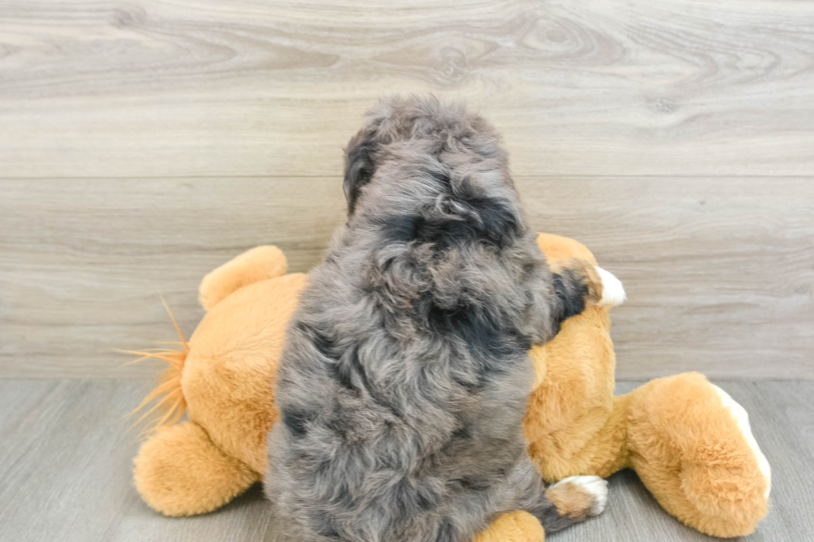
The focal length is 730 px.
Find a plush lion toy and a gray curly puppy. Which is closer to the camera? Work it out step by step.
Plush lion toy: at (555, 424), depth ≈ 52.2 cm
Gray curly puppy: at (417, 360), depth ≈ 42.4 cm
Compare the depths: 42.4 < 52.2
Closer: gray curly puppy
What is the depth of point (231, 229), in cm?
62.9
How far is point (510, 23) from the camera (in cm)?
56.4
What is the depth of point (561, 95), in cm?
58.4
